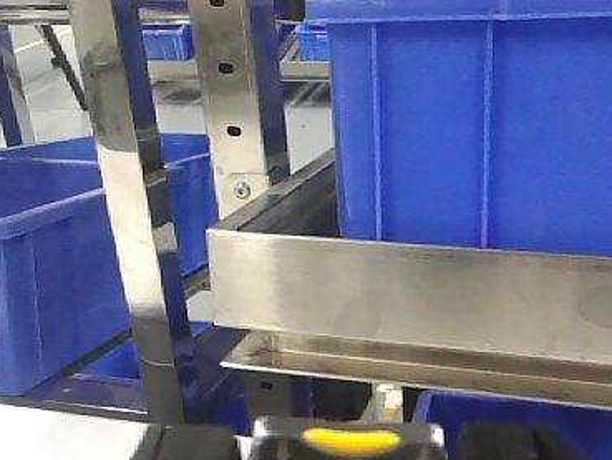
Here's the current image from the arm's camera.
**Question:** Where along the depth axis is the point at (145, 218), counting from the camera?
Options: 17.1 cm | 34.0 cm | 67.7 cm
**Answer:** 67.7 cm

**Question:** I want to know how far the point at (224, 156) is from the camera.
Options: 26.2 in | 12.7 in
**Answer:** 26.2 in

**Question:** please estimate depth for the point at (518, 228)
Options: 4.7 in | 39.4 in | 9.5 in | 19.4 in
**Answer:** 19.4 in

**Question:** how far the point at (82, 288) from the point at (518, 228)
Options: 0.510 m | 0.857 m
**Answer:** 0.510 m

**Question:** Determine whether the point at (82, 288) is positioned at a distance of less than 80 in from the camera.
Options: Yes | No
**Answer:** Yes

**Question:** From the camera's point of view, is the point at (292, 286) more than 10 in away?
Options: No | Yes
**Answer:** Yes

